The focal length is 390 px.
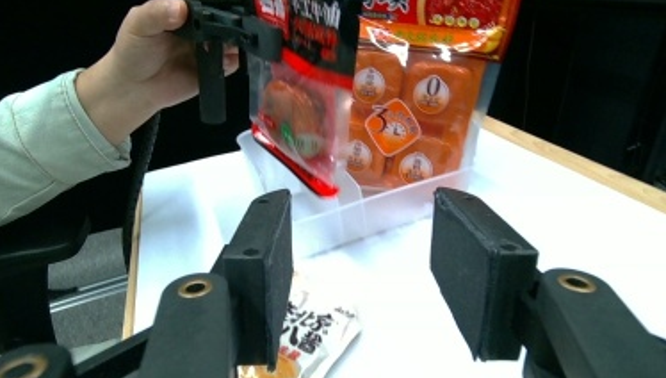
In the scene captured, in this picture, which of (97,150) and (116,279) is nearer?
(97,150)

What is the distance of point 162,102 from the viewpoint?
383 mm

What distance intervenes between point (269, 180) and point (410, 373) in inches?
10.82

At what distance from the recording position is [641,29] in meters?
1.26

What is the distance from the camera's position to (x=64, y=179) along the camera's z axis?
392mm

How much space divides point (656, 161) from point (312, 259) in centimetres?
161.3

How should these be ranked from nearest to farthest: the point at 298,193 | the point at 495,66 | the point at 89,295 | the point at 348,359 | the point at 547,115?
the point at 348,359 < the point at 495,66 < the point at 298,193 < the point at 89,295 < the point at 547,115

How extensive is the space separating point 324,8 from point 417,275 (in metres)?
0.23

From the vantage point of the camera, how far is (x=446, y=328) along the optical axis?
0.29 m

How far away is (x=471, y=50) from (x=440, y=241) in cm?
33.1

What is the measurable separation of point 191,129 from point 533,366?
1.09 meters

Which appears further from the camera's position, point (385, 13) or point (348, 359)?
point (385, 13)

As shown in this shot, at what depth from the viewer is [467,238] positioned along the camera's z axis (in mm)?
84

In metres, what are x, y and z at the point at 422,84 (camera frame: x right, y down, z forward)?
(0.092, -0.107, 0.397)

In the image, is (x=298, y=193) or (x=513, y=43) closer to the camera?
(x=298, y=193)

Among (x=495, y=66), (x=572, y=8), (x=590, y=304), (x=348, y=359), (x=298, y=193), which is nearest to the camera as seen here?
(x=590, y=304)

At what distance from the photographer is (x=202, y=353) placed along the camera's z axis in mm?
51

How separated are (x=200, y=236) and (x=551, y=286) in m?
0.40

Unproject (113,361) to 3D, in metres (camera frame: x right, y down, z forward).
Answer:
(-0.035, 0.027, 0.060)

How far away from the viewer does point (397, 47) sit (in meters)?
0.40

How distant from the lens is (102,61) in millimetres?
356

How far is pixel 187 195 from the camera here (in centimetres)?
50.4

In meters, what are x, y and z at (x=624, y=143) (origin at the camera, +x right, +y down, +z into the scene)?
(1.080, -0.169, 1.434)
